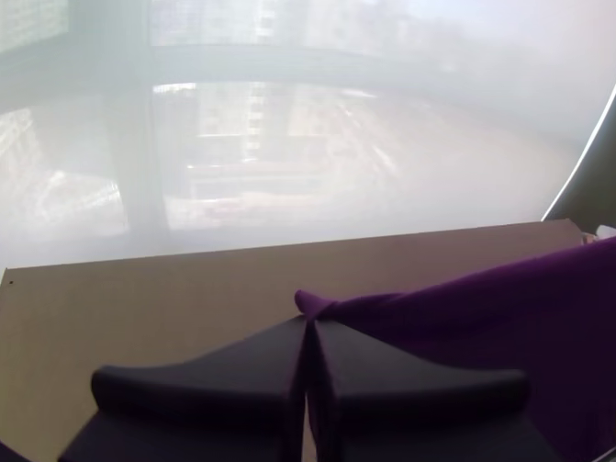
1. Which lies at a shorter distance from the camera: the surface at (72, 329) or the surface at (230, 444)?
The surface at (230, 444)
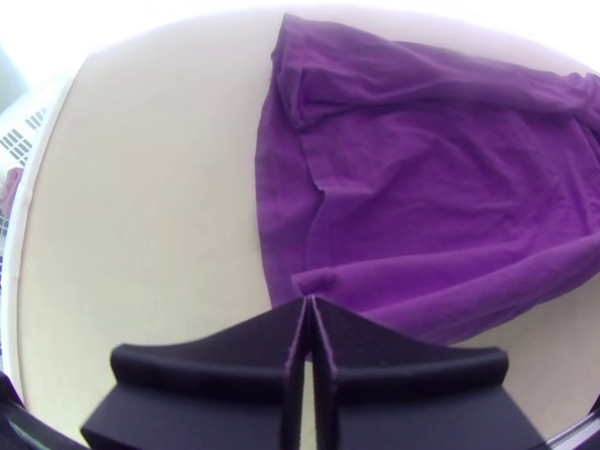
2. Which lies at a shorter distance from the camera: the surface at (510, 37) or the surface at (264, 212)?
The surface at (264, 212)
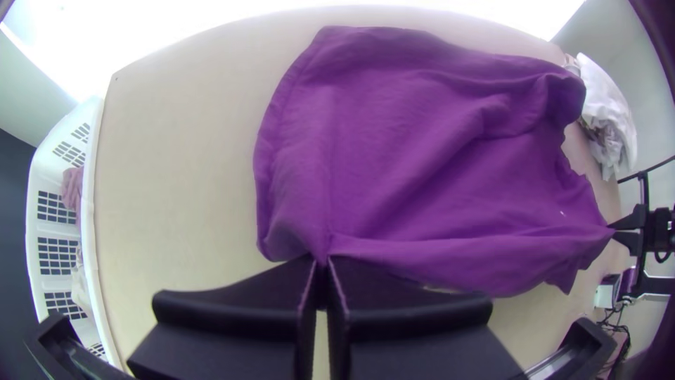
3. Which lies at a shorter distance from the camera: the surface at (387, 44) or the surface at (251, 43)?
The surface at (387, 44)
